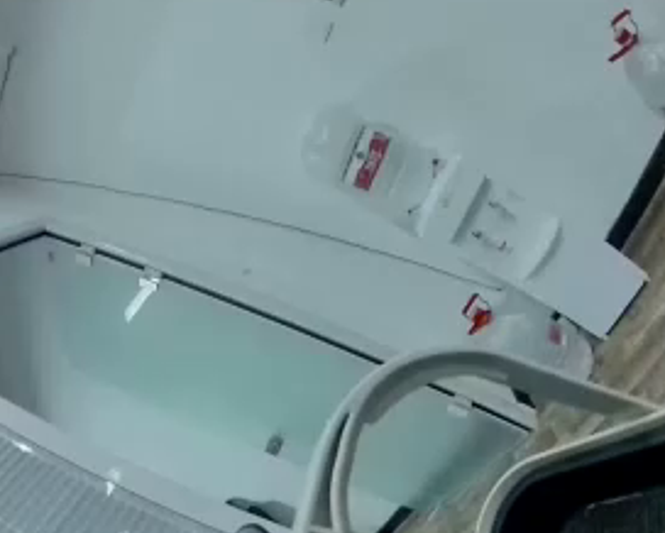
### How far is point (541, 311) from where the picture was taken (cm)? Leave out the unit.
125.3

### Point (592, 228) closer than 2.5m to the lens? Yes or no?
Yes.

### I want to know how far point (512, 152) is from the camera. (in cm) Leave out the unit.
136.1

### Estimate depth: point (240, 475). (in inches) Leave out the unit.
73.5

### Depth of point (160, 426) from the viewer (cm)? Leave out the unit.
184.1

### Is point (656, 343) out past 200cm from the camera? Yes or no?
No.

